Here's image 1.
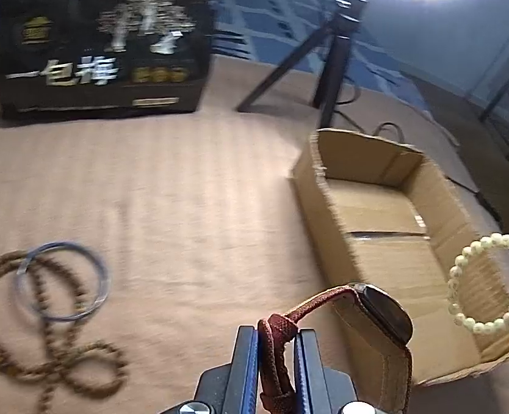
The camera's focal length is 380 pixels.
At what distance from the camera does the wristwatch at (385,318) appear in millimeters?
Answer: 121 millimetres or so.
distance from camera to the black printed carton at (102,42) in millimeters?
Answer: Somewhere near 335 millimetres.
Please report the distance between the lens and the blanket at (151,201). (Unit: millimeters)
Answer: Somewhere near 332 millimetres.
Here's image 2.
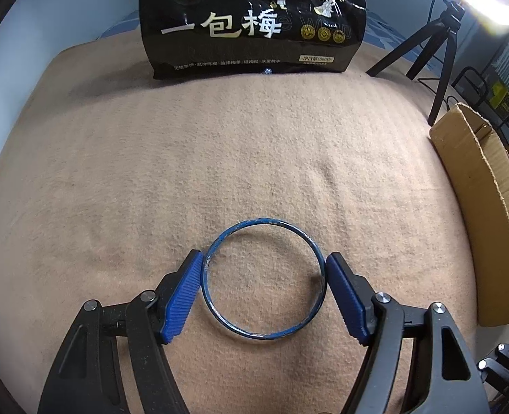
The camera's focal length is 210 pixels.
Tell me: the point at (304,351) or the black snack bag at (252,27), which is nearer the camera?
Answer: The point at (304,351), it seems.
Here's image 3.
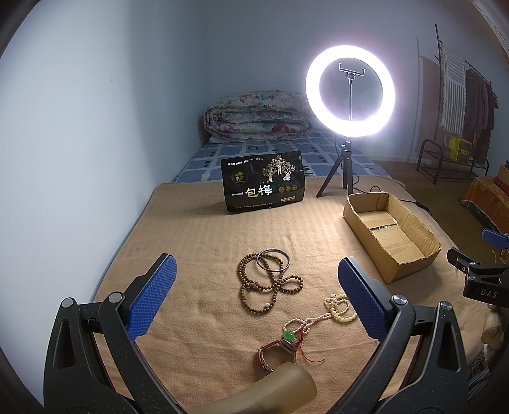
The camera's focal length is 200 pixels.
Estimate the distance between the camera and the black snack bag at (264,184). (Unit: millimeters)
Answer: 550 millimetres from the camera.
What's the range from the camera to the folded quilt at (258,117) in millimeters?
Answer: Looks like 1179 millimetres.
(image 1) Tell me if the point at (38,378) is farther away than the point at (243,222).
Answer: No.
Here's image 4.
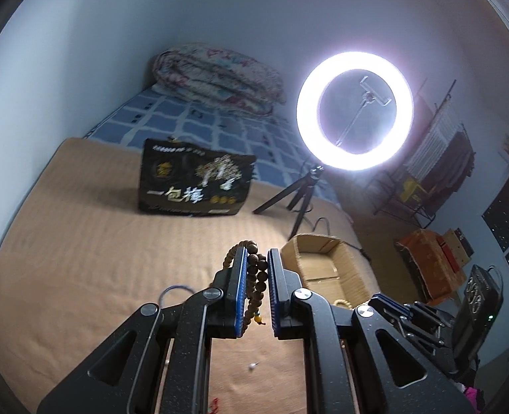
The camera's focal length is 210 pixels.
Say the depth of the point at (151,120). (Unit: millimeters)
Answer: Roughly 672 millimetres from the viewpoint.
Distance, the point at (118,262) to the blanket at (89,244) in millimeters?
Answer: Roughly 67 millimetres.
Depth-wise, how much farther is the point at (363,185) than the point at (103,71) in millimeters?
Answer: The point at (363,185) sits 1780 millimetres further back.
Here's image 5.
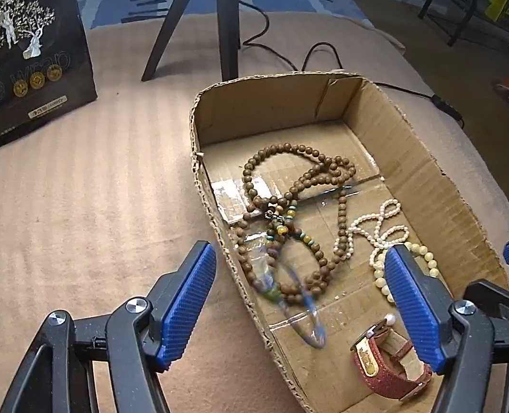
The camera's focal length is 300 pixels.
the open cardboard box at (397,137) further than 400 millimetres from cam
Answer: No.
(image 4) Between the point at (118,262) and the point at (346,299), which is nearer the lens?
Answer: Looks like the point at (118,262).
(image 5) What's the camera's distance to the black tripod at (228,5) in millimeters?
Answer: Approximately 214 millimetres.
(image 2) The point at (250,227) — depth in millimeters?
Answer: Depth: 131 millimetres.
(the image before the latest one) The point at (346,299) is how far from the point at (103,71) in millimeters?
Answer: They're about 965 millimetres apart.
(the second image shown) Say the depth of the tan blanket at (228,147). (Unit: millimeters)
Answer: The depth is 152 millimetres.
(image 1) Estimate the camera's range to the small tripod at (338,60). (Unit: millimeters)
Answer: I'd say 398 millimetres.
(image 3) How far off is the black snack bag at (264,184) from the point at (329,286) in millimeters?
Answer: They're about 322 millimetres apart.
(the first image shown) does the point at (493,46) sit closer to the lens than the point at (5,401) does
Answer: No.
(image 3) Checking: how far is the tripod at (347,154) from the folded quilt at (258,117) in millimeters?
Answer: About 807 millimetres apart.
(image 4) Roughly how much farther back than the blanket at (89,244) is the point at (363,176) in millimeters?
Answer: That's about 1865 millimetres.
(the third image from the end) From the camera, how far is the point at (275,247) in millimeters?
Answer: Depth: 441 millimetres.
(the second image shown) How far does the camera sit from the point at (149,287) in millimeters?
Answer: Approximately 111 millimetres.
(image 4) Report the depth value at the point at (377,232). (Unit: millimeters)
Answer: 1580 millimetres.
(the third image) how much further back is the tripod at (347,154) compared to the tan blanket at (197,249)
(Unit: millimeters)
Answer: 83 millimetres more distance.
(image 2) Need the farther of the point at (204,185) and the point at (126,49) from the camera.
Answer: The point at (126,49) is deeper.
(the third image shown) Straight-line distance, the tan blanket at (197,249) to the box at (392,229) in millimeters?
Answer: Somewhere around 514 millimetres.
